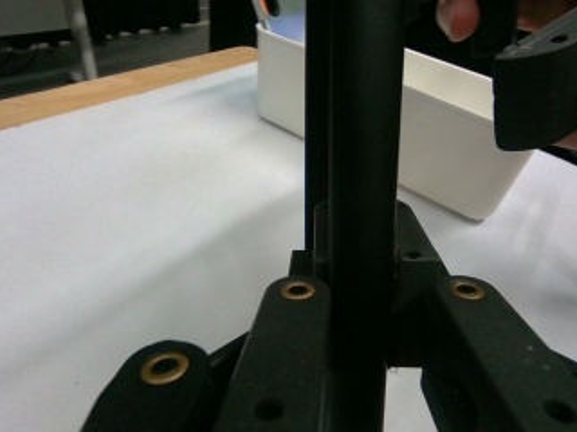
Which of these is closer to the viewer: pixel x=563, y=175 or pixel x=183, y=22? pixel x=563, y=175
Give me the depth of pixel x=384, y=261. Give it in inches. 2.9 inches
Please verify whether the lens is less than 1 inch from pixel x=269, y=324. no
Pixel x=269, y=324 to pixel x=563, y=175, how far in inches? 19.7 inches
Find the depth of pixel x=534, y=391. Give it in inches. 1.9 inches
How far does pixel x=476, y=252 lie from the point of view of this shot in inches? 12.3 inches
